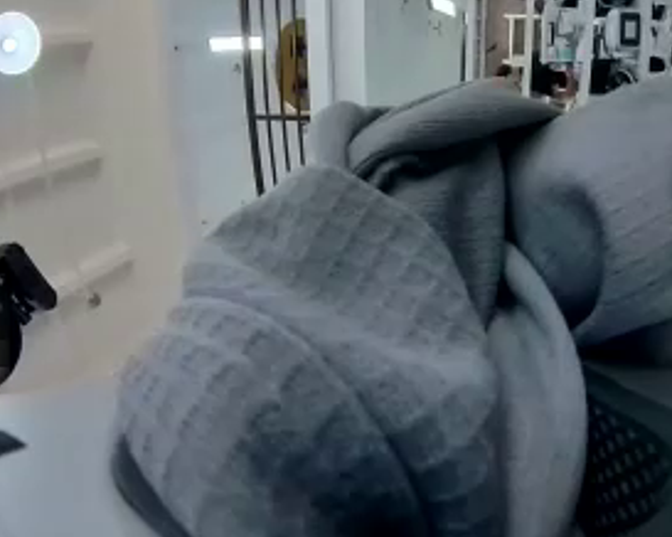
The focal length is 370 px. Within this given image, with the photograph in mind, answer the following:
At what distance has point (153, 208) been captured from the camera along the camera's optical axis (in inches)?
197.92

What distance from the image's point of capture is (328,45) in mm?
2566

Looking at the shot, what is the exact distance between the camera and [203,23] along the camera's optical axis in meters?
4.505

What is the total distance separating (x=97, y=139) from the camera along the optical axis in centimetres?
460.7

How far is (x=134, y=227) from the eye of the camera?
5241 mm

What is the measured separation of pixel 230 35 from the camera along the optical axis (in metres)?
4.974

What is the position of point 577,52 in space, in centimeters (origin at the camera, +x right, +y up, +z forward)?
(159.8, 139.3, 184.0)

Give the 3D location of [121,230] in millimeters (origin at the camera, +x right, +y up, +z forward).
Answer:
(-3119, 417, 5307)

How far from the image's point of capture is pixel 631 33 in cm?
157.2

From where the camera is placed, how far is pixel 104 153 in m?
4.712

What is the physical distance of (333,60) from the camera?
2.663 meters

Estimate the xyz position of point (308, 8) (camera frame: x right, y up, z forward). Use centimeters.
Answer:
(-30.1, 197.0, 245.2)
